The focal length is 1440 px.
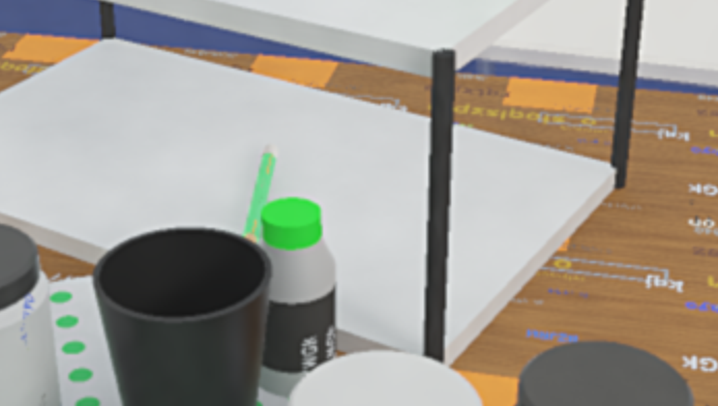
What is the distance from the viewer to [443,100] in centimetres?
66.1

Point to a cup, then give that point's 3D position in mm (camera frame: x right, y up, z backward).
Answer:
[187, 359], at (-74, -67, -620)

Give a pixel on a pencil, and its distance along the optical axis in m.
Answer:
(259, 193), 0.874 m

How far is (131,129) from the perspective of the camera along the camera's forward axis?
97.1 cm

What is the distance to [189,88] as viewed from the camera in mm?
1030

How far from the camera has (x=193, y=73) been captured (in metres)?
1.05

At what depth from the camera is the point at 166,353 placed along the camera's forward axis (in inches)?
24.32

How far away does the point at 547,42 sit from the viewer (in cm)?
163.7

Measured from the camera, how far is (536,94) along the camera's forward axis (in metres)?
1.06
